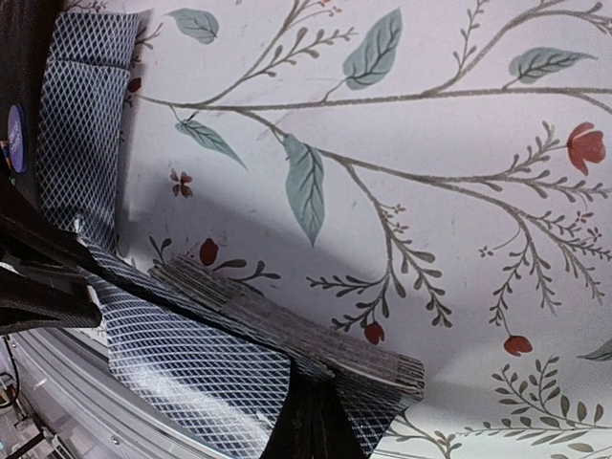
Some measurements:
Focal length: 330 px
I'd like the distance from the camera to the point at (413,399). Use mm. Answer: About 84mm from the camera.
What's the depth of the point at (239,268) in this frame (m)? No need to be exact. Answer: It's roughly 0.11m from the lens.
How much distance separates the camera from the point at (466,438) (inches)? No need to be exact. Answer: Depth: 4in.
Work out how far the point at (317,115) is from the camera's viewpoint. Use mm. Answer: It's about 82mm away.
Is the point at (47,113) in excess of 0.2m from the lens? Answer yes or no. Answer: No
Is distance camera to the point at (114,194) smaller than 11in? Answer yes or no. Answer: Yes
